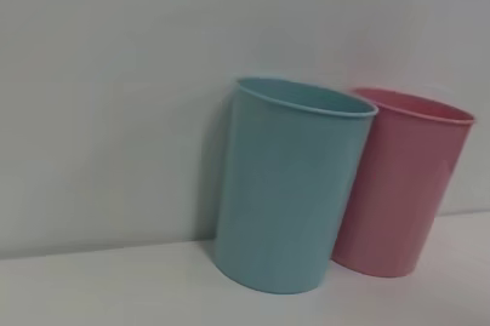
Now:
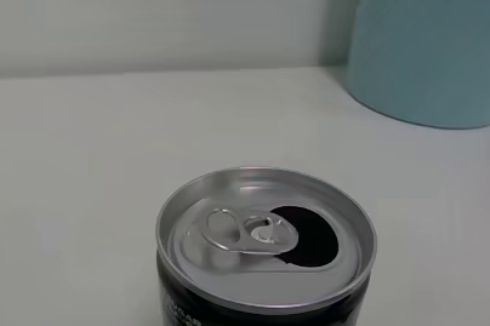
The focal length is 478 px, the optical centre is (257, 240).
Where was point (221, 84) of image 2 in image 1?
[121, 262]
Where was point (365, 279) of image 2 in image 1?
out of view
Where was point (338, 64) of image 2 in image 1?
[208, 239]
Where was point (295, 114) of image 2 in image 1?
[179, 288]
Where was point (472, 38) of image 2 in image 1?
[295, 240]
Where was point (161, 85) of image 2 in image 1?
[73, 265]
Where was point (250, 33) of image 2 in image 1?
[142, 221]
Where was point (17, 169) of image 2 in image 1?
out of view
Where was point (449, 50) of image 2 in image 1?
[281, 246]
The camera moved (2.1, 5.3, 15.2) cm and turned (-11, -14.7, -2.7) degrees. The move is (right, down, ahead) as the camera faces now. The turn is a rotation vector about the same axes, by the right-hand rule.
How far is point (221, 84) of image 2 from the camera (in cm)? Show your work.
In image 1: (121, 262)
Lens distortion: small
Without the rotation = (121, 262) rotated by (11, 14.7, 2.7) degrees = (248, 167)
Disparity in y = 167 − 84 = 83 px
Pixels from centre = 167 − 240 = -73 px
Depth = (focal length × move down − pixels from centre × move ahead) / disparity = (478 × 5.3 − (-73) × 15.2) / 83 = (2533.4 − (-1109.6)) / 83 = 3643 / 83 = 43.9 cm
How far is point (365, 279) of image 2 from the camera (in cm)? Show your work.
In image 1: out of view, so can't triangulate
Estimated depth ≈ 10.7 cm
